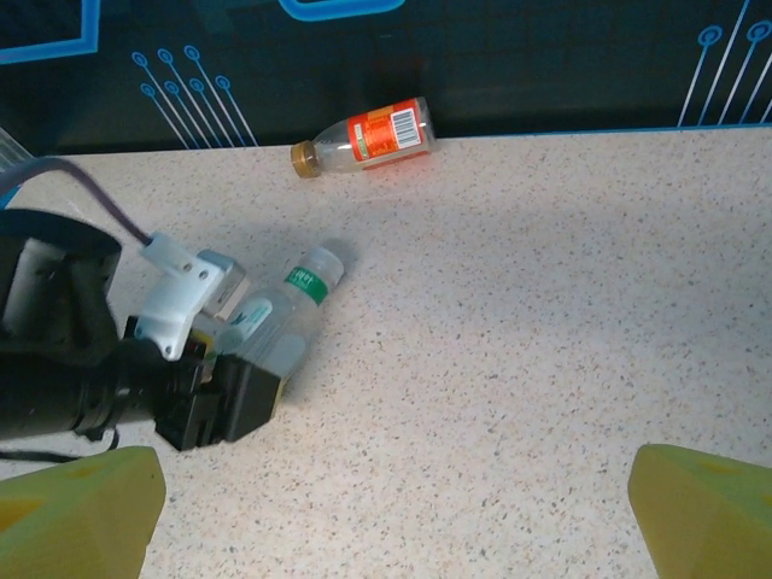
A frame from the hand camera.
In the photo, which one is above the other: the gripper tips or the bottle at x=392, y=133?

The bottle at x=392, y=133.

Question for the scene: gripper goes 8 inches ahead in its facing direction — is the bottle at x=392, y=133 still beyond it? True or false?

True.

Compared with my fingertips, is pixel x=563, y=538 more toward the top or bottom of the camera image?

Bottom.

